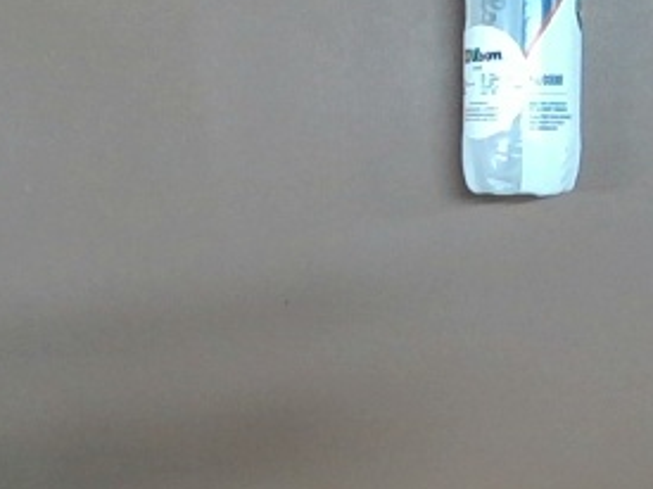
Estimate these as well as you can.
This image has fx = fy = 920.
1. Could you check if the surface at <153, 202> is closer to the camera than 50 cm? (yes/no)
no
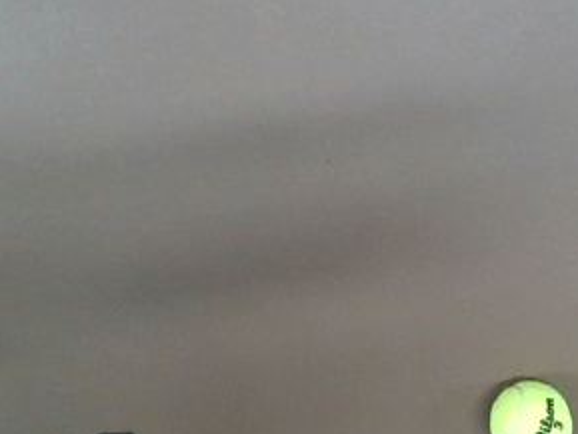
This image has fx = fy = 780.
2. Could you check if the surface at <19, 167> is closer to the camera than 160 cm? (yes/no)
yes
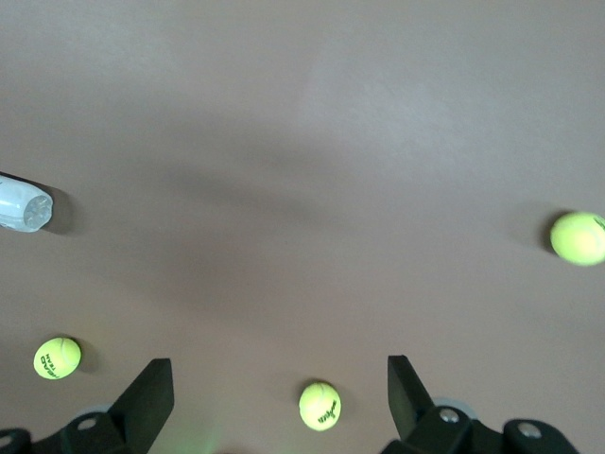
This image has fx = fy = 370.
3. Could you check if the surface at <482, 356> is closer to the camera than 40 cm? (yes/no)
no
